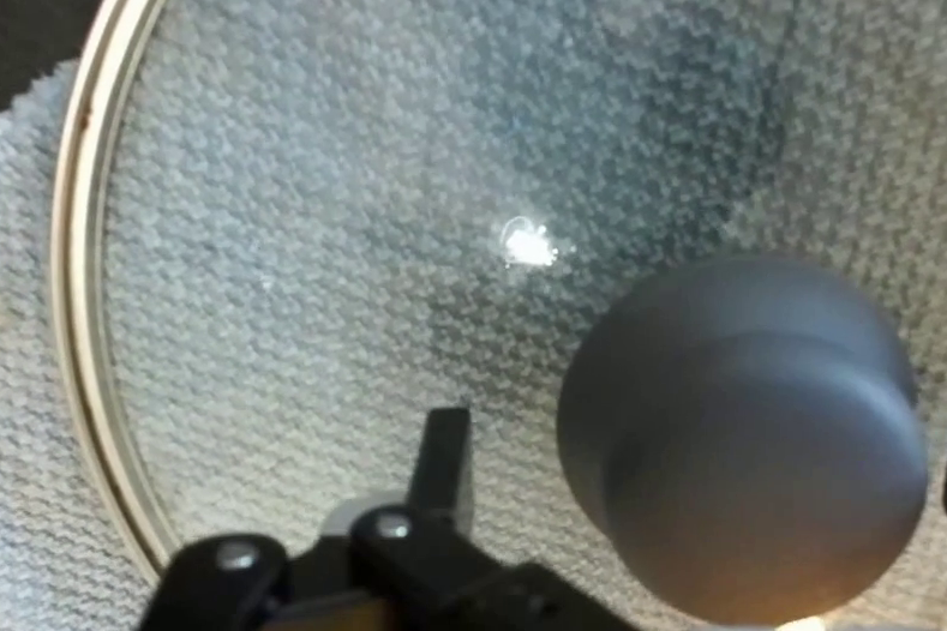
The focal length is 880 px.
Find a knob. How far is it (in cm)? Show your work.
Location: (766, 464)
Opposite edges: (571, 487), (914, 397)
Span in the image = √((914 − 571)² + (487 − 397)²) = 355 px
True span ≈ 6.0 cm
Depth = focal length × true span / span in the image = 880 × 6.0 / 355 = 14.9 cm
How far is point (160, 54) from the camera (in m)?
0.164
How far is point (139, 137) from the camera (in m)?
0.170
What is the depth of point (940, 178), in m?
0.173
